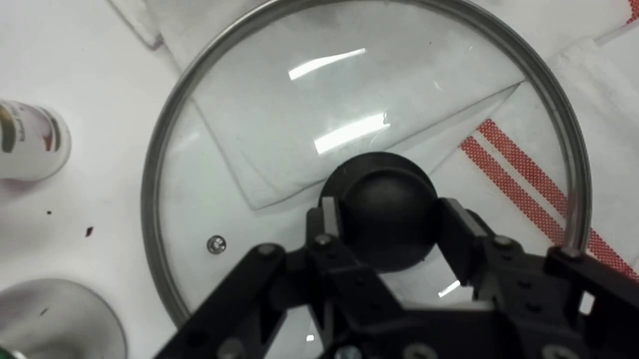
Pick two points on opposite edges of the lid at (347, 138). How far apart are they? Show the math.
True size ≈ 24.6 cm
Opposite edges: (144, 178), (565, 97)
Size in pixels = sqrt((565 - 144)^2 + (178 - 97)^2) = 429 px
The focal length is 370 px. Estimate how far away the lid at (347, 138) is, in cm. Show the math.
Depth = focal length * true size / size in pixels = 370 * 24.6 / 429 = 21.2 cm
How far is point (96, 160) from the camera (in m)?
0.22
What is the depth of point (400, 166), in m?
0.17
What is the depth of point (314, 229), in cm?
13.9
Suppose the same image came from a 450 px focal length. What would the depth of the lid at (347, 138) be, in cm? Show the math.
Depth = focal length * true size / size in pixels = 450 * 24.6 / 429 = 25.8 cm
